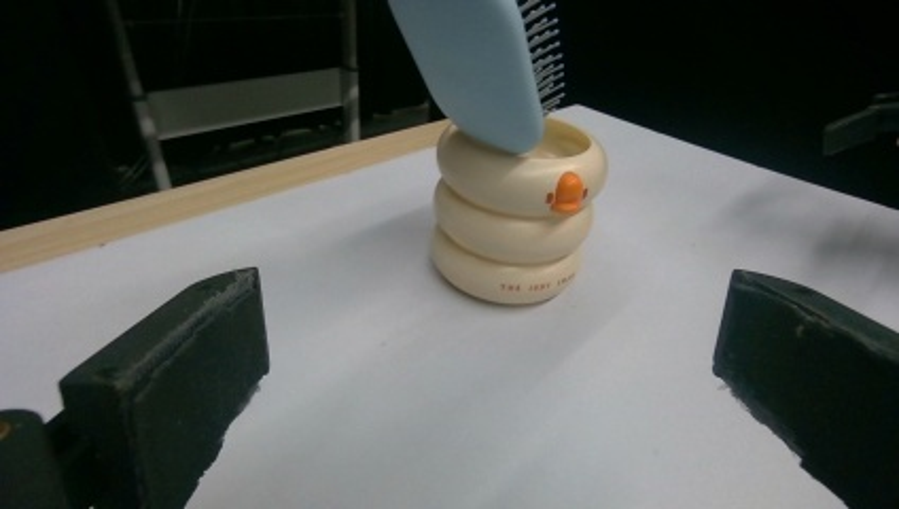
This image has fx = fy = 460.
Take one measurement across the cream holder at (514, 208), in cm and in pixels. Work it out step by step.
Real span: about 9.5 cm
Opposite edges: (434, 207), (591, 214)
Span in the image = sqrt((591 - 434)^2 + (214 - 207)^2) = 157 px
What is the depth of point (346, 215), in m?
0.371
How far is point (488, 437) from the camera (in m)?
0.219
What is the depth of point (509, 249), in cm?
26.5
